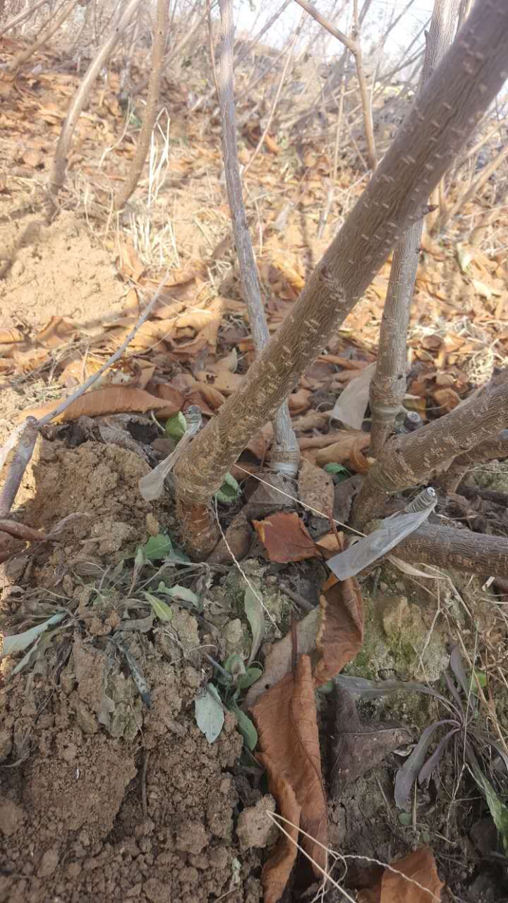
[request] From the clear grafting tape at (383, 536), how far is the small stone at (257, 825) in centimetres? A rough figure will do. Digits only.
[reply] 17
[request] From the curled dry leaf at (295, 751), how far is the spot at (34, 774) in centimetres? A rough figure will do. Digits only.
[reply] 14
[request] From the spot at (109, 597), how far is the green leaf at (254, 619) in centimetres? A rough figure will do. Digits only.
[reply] 9
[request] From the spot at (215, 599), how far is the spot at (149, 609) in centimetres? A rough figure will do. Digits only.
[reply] 5
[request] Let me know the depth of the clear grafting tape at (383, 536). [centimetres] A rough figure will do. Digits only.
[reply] 38
